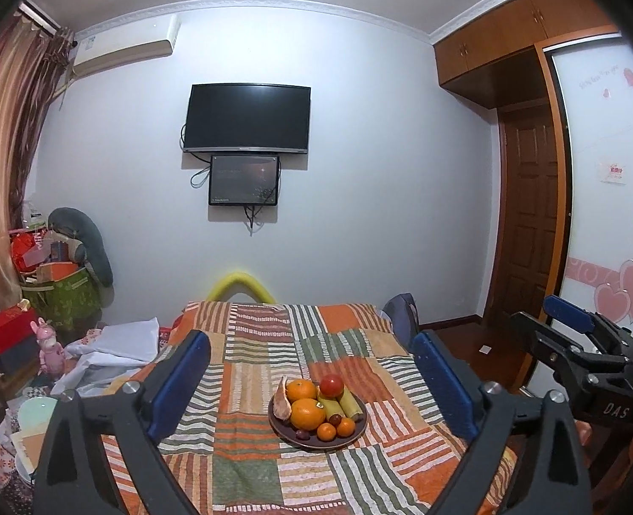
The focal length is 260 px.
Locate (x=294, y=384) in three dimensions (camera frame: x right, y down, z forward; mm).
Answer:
(-44, 257, 485)

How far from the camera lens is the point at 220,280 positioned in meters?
1.53

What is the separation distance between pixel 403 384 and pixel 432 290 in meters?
1.57

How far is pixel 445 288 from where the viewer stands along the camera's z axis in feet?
6.50

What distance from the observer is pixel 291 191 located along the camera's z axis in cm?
153.0

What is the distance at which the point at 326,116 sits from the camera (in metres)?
1.49

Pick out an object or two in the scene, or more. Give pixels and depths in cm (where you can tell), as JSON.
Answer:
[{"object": "peeled pomelo segment", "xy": [282, 400], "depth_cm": 43.9}, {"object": "striped patchwork cloth", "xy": [269, 350], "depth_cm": 69.0}, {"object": "green bag", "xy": [63, 295]}, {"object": "wooden door", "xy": [529, 223], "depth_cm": 156.2}, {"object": "dark round plate", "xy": [354, 433], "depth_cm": 39.9}, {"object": "TV", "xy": [247, 117], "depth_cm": 131.3}]

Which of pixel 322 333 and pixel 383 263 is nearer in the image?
pixel 322 333

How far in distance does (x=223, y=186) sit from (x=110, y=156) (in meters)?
0.85

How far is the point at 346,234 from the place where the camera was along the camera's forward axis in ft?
5.48

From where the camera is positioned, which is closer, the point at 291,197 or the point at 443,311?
the point at 291,197

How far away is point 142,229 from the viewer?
1.34 metres

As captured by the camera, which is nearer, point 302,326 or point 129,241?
point 302,326

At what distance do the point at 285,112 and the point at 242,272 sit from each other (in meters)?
1.00

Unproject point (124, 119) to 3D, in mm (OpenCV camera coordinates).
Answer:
(-1232, -891, 1161)

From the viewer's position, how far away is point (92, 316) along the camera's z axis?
1239 millimetres

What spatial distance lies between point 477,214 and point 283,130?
170.5cm

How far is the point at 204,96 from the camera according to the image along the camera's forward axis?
1.22 m
